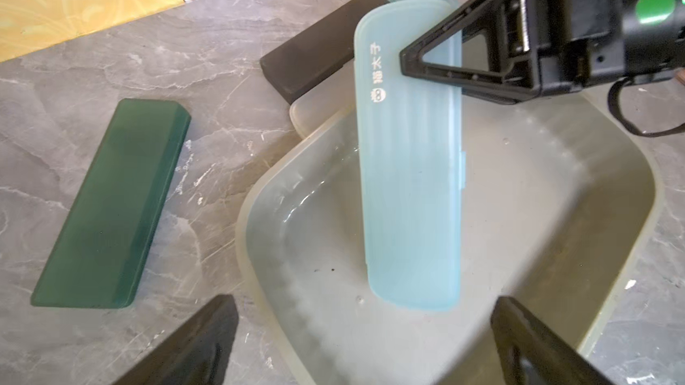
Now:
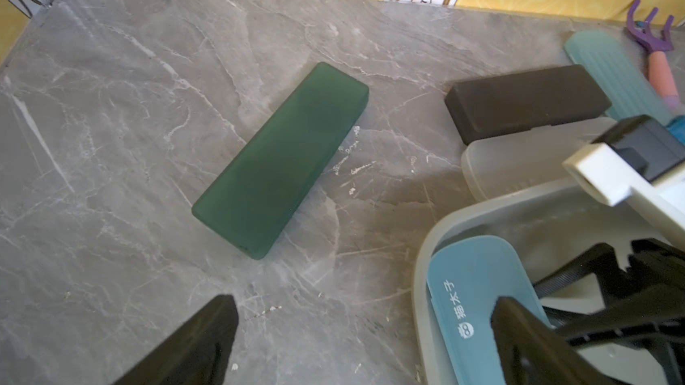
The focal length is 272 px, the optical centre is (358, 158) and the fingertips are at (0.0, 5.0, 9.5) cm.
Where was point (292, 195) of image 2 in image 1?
[132, 235]
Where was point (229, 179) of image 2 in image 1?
[61, 254]
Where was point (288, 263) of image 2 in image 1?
[158, 292]
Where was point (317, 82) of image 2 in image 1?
[123, 121]
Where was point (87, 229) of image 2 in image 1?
out of view
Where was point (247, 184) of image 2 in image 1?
[81, 250]
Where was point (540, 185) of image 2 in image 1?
[332, 117]
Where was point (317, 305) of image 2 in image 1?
[196, 310]
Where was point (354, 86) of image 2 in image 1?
[164, 107]
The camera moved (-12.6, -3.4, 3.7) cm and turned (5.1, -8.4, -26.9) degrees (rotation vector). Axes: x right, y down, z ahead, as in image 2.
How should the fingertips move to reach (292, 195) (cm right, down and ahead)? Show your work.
Same point in image 1: (132, 235)
Lens distortion: small
With the camera's turn undone = (132, 235) rotated by (-5.1, 8.4, 26.9) degrees = (175, 158)
Shift in x = 175 - 292 = -117 px
Pixels from centre = 175 - 358 = -183 px
Depth = (focal length · move right - pixels from centre · move ahead) / shift = (272 · (-12.6) - (-183) · 3.7) / (-117) = (-3427.2 - (-677.1)) / (-117) = -2750.1 / (-117) = 23.5 cm
Right of the camera ≈ -5.7 cm
Down from the camera ≈ 3.0 cm
From the fingertips = (right, down, depth) - fingertips = (-5.7, 3.0, 23.5) - (0.0, 5.0, 9.5) = (-5.7, -2.0, 14.0) cm
Between the fingers? no
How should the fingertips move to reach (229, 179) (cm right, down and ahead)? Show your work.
Same point in image 1: (61, 254)
Lens distortion: small
With the camera's turn undone = (61, 254) rotated by (-5.1, 8.4, 26.9) degrees = (119, 146)
Shift in x = 119 - 229 = -110 px
Pixels from centre = 119 - 358 = -239 px
Depth = (focal length · move right - pixels from centre · move ahead) / shift = (272 · (-12.6) - (-239) · 3.7) / (-110) = (-3427.2 - (-884.3)) / (-110) = -2542.9 / (-110) = 23.1 cm
Right of the camera = (x - centre x) · depth / focal length = (229 - 358) · 23.1 / 272 = -11.0 cm
Down from the camera = (y - centre y) · depth / focal length = (179 - 158) · 23.1 / 272 = 1.8 cm
From the fingertips = (right, down, depth) - fingertips = (-11.0, 1.8, 23.1) - (0.0, 5.0, 9.5) = (-11.0, -3.2, 13.6) cm
Between the fingers? no
